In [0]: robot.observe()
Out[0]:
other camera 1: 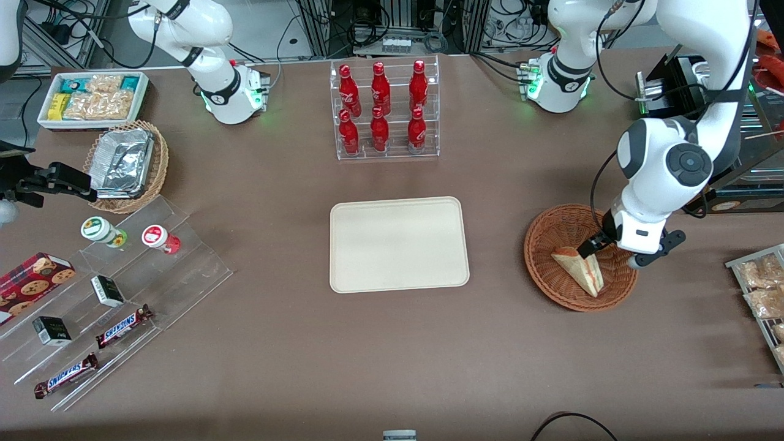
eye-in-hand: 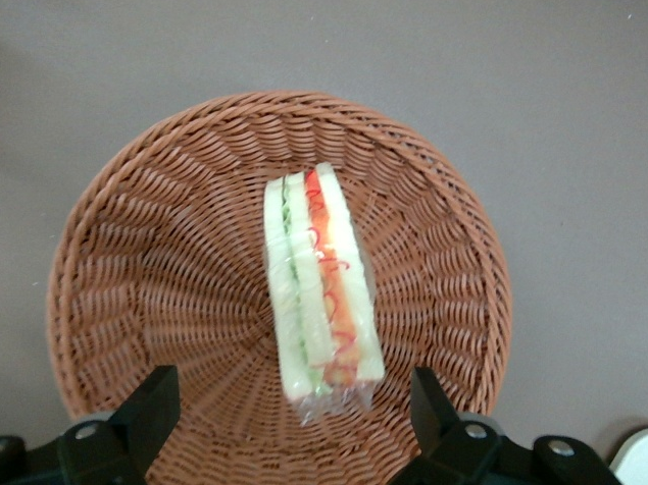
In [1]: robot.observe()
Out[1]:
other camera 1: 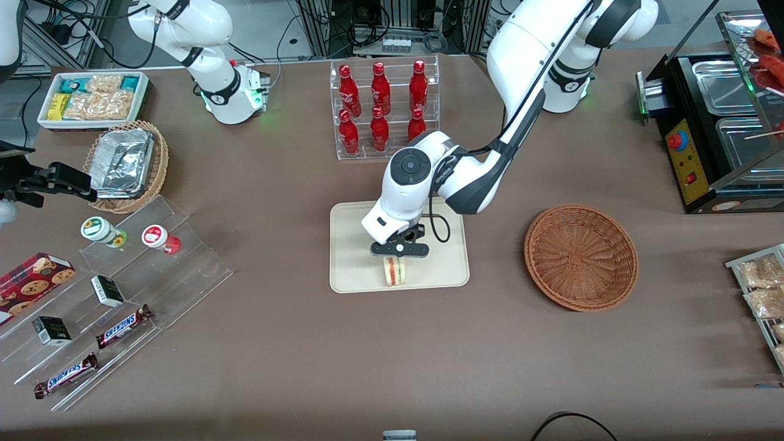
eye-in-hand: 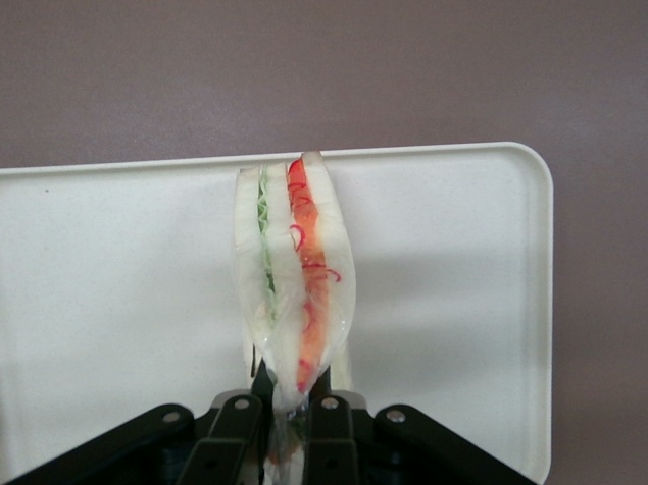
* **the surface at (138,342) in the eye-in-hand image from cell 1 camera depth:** 25.8 centimeters.
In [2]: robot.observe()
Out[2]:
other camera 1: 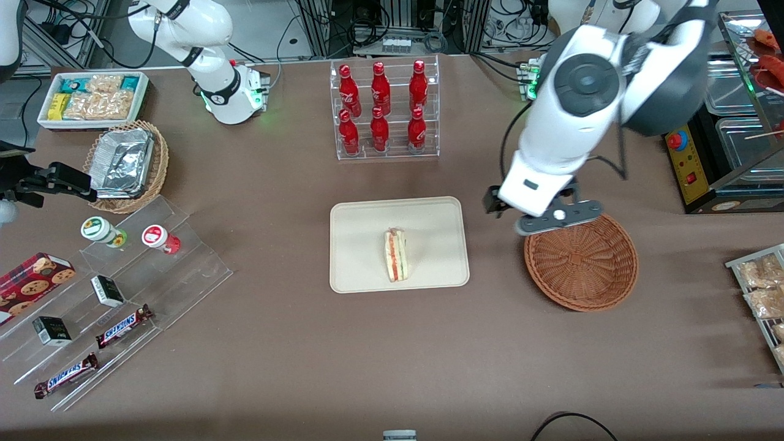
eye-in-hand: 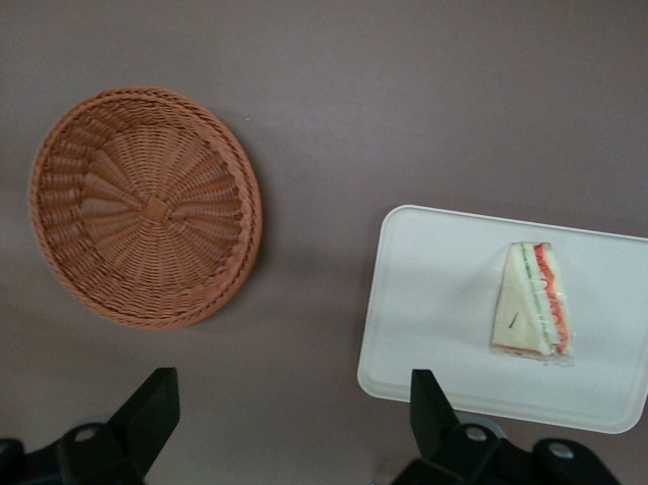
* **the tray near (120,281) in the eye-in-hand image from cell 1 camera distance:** 25.3 centimeters.
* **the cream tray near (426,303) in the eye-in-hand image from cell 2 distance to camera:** 52.0 centimeters.
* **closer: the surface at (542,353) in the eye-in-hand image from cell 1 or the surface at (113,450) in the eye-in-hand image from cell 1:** The surface at (113,450) in the eye-in-hand image from cell 1.
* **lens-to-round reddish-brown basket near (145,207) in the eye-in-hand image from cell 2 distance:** 51.7 centimeters.
